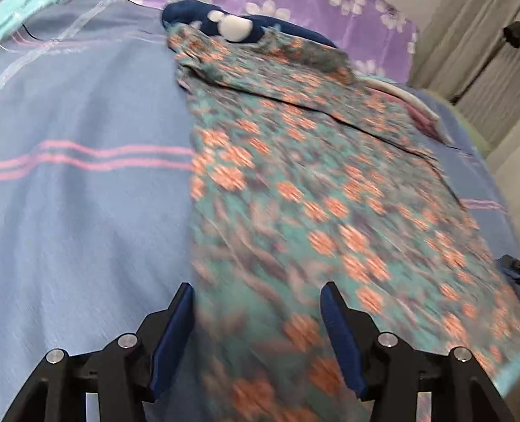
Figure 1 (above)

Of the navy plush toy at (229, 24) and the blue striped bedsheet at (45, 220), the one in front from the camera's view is the blue striped bedsheet.
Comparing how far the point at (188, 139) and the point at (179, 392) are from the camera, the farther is the point at (188, 139).
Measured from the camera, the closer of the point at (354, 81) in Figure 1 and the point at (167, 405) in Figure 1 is the point at (167, 405) in Figure 1.
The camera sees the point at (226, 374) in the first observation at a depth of 9.2 cm.
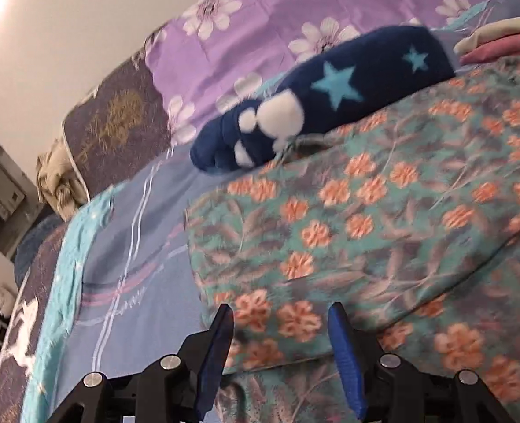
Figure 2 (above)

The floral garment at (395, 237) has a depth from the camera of 13.0 cm.
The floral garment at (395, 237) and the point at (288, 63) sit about 81.4 cm from each other.
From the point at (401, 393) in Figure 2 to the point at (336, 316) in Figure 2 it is 4.8 cm.
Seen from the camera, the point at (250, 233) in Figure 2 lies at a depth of 17.3 cm.
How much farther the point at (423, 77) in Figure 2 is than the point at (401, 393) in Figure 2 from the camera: 16.3 cm.
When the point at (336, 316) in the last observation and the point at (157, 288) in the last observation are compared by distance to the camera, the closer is the point at (336, 316) in the last observation.
